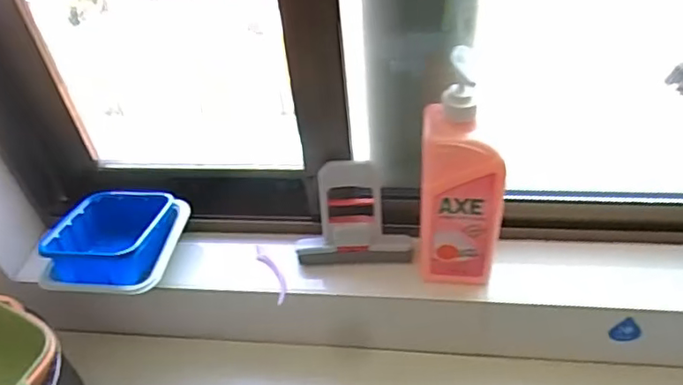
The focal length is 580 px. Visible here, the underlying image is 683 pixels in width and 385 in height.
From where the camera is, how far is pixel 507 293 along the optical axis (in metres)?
0.83

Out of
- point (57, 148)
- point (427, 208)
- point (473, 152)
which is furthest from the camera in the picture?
point (57, 148)

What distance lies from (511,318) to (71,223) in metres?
0.61

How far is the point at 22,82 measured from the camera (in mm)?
745

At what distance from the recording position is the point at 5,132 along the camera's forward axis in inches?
28.67

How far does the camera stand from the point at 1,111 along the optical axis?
721 millimetres

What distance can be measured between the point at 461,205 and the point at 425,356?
0.36 m

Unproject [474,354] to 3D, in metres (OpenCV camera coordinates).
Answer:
(0.198, 0.241, 0.860)

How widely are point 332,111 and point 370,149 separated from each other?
0.08m

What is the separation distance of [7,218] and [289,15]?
44.5 centimetres

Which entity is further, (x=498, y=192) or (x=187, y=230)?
(x=187, y=230)

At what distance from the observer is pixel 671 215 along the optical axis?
2.390ft

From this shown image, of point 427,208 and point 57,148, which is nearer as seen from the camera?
point 427,208

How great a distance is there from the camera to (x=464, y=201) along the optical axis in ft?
1.94

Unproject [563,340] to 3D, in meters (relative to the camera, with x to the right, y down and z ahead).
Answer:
(0.312, 0.208, 0.812)

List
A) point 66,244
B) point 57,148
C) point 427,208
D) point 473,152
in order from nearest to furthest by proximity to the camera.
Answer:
1. point 473,152
2. point 427,208
3. point 66,244
4. point 57,148

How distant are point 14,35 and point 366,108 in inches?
17.79

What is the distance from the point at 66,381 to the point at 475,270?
0.52 metres

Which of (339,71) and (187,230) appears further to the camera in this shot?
(187,230)

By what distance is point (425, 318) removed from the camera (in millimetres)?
880

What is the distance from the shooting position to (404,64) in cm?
64.7

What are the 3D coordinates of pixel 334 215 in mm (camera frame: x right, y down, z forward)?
(-8, 27, 695)

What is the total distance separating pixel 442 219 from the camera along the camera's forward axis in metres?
0.62
